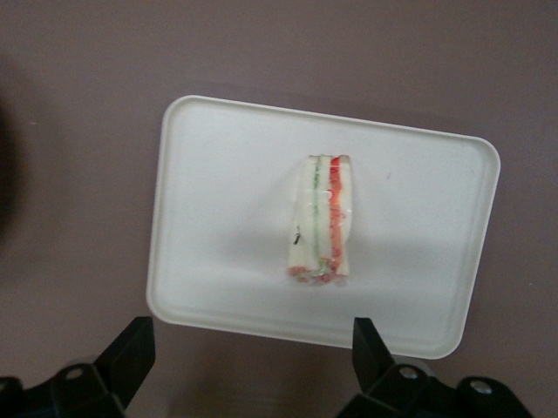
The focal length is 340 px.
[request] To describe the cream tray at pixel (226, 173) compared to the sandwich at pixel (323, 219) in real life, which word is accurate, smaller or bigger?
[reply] bigger
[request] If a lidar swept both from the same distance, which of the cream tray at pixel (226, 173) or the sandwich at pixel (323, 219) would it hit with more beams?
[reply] the cream tray
